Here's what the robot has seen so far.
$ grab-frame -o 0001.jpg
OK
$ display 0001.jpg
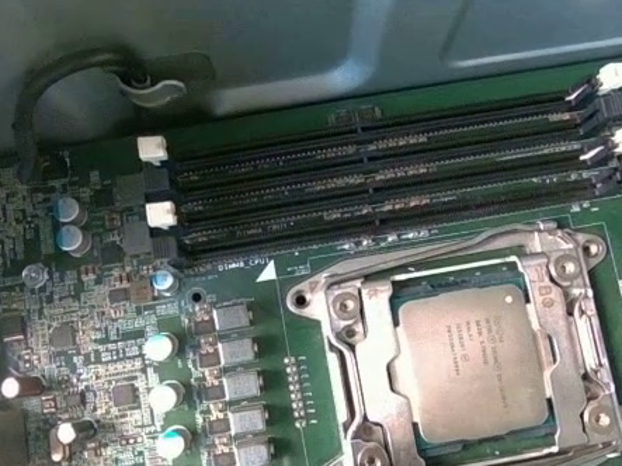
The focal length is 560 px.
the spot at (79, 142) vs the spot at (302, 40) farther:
the spot at (79, 142)
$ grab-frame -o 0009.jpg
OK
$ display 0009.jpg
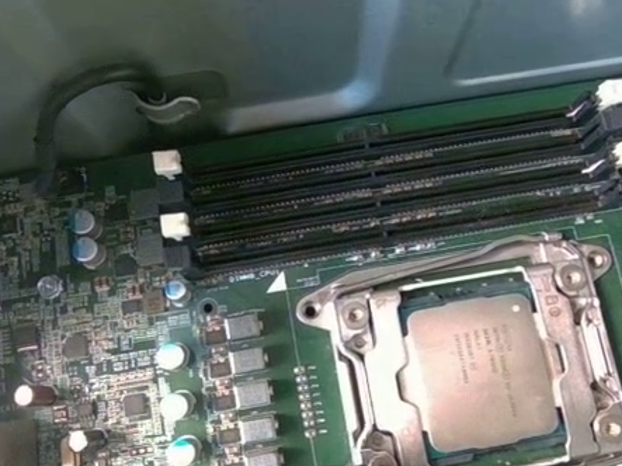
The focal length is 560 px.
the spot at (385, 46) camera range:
16.4 cm
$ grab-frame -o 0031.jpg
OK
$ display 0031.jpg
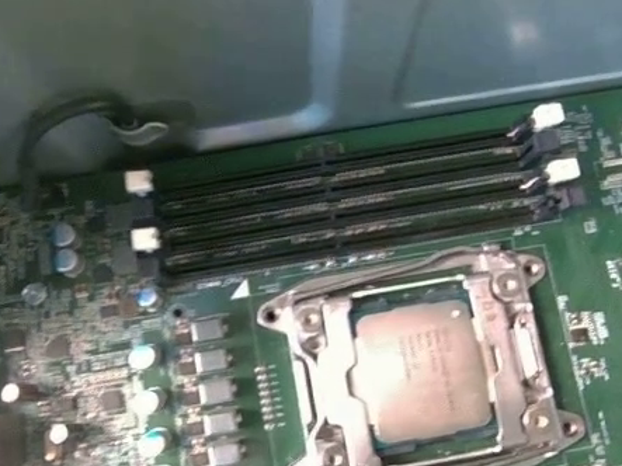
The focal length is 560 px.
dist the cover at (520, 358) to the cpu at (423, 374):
3.4 cm
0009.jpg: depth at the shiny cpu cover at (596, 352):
16.6 cm
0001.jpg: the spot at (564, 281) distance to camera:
16.8 cm
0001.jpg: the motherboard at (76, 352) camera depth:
17.0 cm
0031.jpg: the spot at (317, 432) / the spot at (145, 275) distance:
7.6 cm
